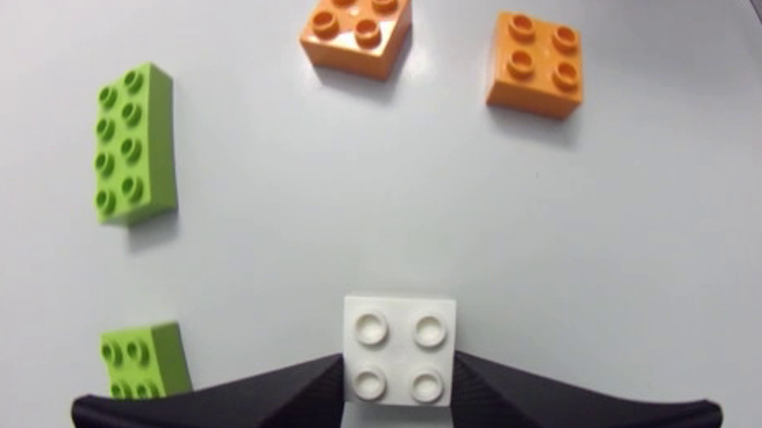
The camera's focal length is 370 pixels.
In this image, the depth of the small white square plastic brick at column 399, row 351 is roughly 11.2 centimetres.
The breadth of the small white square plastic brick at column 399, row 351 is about 3.4 centimetres.
